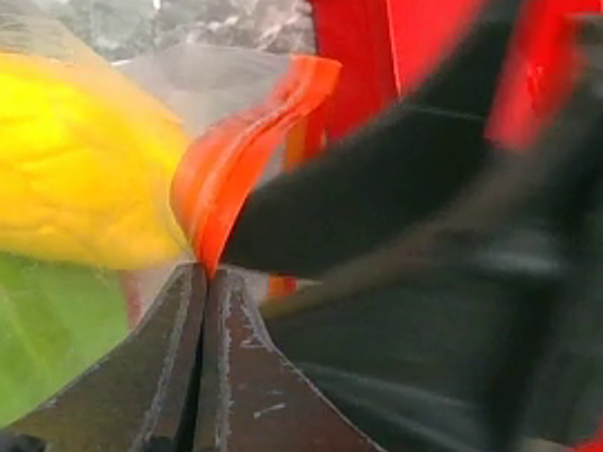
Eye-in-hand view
Looking at this photo, what's the depth of the point at x=423, y=125?
A: 23.8 cm
B: 35.8 cm
C: 10.5 cm
D: 15.8 cm
=> A
Where along the depth axis is the point at x=341, y=161, counting from the camera?
A: 36.0 cm
B: 24.3 cm
C: 53.3 cm
D: 79.0 cm
=> B
Okay, the point at x=492, y=199 versus the point at x=174, y=45: which one's closer to the camera?
A: the point at x=492, y=199
B: the point at x=174, y=45
=> A
How far away from the viewer does the point at x=194, y=38 sit?
A: 89.3 cm
B: 41.3 cm
=> B
Camera distance of the point at x=555, y=130?
A: 21.8 cm
B: 31.8 cm
C: 14.9 cm
D: 10.2 cm
=> C
Tell me the distance from the camera to the point at x=205, y=197.
A: 22.9 cm
B: 14.3 cm
=> B
